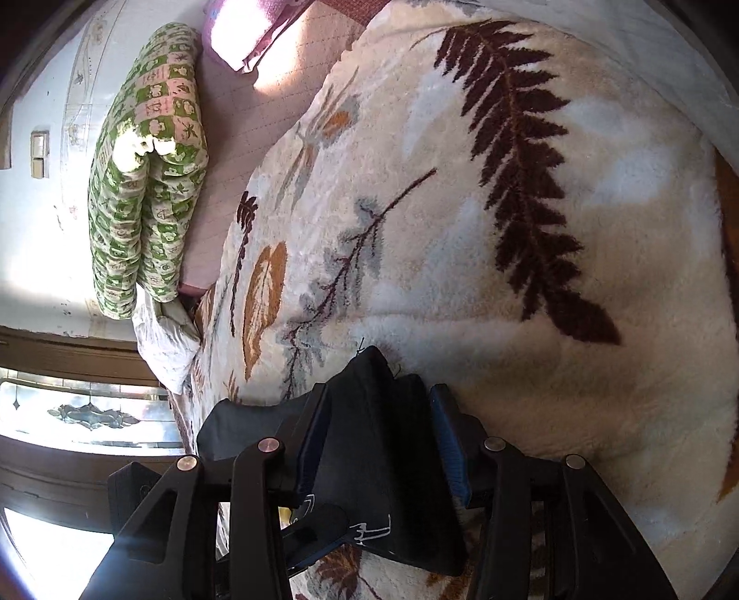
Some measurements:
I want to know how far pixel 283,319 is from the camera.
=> 0.239 m
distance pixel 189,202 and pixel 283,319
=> 0.287 m
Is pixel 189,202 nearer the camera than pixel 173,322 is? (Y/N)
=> Y
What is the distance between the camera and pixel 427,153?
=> 0.129 m
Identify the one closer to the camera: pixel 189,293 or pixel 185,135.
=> pixel 185,135
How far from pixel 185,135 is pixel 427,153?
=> 0.290 m
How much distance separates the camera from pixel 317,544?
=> 0.093 m
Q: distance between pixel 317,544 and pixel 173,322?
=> 0.674 m
